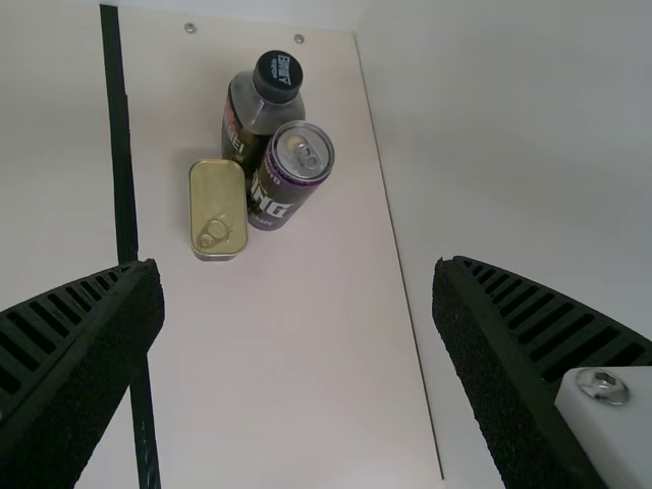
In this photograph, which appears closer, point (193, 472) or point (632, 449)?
point (632, 449)

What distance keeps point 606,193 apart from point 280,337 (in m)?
0.32

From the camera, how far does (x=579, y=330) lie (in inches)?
3.02

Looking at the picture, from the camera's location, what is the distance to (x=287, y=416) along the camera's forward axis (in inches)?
16.55

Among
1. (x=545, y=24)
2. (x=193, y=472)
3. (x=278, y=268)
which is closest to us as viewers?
(x=545, y=24)

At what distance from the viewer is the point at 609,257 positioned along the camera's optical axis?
27.5 centimetres

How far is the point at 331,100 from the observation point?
0.53 meters

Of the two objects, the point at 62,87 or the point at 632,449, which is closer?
the point at 632,449

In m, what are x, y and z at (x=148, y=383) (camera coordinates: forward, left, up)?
(0.384, 0.172, -0.135)

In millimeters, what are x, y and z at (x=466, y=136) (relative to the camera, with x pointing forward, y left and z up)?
(390, -136, 106)

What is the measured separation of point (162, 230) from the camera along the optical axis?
0.42 metres

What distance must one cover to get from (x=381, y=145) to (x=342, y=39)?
0.554 ft

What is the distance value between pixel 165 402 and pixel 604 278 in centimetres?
39.0

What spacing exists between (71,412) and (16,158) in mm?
427

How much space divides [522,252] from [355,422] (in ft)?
0.84

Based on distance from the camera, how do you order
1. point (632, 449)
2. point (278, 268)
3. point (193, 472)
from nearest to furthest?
point (632, 449)
point (193, 472)
point (278, 268)

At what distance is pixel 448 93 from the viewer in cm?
40.6

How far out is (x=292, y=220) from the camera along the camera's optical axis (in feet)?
1.56

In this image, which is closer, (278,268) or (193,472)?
(193,472)

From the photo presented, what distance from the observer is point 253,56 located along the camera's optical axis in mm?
507

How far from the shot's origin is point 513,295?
0.09 m

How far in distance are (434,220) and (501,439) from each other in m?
0.39

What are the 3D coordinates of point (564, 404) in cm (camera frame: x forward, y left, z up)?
(6.2, -3.7, -2.5)
